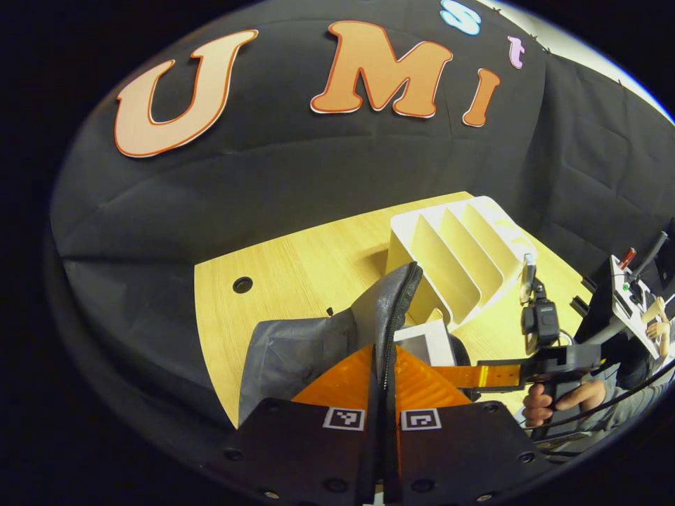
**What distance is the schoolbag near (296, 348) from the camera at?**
Around 37.7 cm.

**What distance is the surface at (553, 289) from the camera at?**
Around 42.4 cm.

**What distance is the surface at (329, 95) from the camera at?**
Around 38.9 cm.

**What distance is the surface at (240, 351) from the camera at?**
Around 41.2 cm.

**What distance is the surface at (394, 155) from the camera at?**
Around 60.0 cm.

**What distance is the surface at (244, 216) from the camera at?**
Around 57.1 cm.

